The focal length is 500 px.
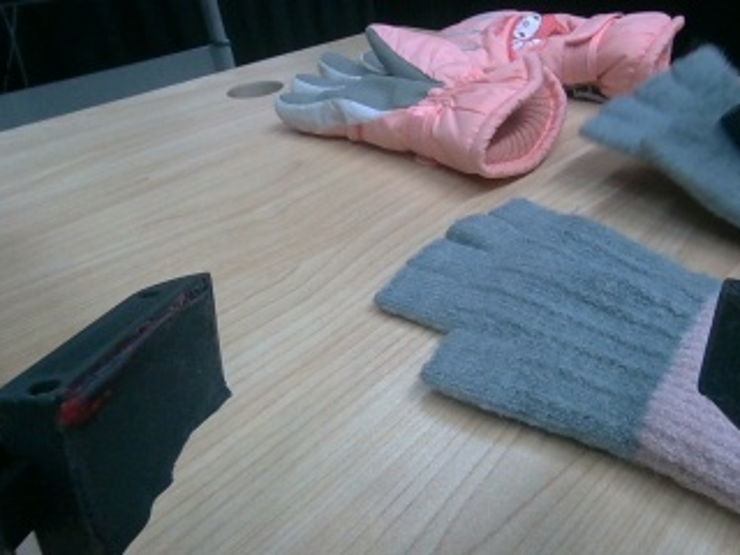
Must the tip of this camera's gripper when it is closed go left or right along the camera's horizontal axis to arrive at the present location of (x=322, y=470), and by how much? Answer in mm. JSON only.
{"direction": "left", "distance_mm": 33}

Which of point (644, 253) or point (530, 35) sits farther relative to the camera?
point (530, 35)

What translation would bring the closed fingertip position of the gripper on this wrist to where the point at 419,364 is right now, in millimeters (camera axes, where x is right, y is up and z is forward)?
(-2, -22, 61)

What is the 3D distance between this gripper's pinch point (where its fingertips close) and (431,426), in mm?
55

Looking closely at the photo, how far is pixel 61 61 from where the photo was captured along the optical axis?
1.204 metres

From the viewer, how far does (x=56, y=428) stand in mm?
61

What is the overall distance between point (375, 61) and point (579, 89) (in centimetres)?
15.0

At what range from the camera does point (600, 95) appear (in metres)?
0.346

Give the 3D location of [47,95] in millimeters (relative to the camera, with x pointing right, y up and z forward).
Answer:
(-736, 417, 1213)

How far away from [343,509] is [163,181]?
25.0 cm

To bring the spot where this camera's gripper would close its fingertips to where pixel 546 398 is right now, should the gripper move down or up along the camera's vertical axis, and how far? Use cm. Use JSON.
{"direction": "down", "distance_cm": 2.8}

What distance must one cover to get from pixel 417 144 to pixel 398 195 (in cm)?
3.6

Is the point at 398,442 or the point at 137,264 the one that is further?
the point at 137,264

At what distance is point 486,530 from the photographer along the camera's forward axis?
12.5 cm

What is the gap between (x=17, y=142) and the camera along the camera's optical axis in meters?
0.405

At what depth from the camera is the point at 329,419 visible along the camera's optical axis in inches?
6.27

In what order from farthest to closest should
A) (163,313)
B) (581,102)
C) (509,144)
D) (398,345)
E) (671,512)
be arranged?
(581,102), (509,144), (398,345), (671,512), (163,313)

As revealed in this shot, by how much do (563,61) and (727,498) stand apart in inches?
12.31

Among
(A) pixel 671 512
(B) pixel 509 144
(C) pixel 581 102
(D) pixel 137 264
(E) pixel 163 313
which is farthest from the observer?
(C) pixel 581 102

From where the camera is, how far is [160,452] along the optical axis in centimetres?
7.9

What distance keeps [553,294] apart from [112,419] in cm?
14.7

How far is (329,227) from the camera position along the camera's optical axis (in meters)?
0.253

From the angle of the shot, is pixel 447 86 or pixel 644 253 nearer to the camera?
pixel 644 253

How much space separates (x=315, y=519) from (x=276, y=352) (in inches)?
2.62

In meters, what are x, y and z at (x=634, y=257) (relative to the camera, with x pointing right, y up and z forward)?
(0.103, 0.008, 0.187)

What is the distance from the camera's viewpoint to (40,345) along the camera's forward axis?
205 millimetres

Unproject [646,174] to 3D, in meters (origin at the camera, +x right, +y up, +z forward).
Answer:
(0.152, 0.057, 0.263)
